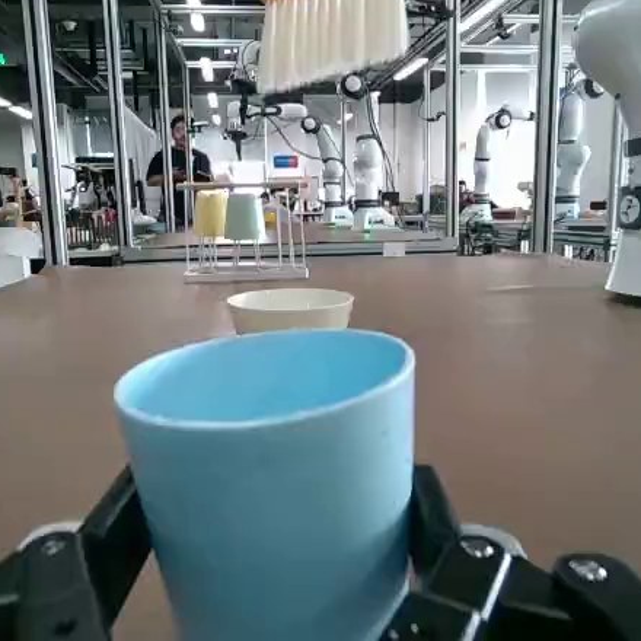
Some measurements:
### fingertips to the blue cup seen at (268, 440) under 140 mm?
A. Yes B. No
A

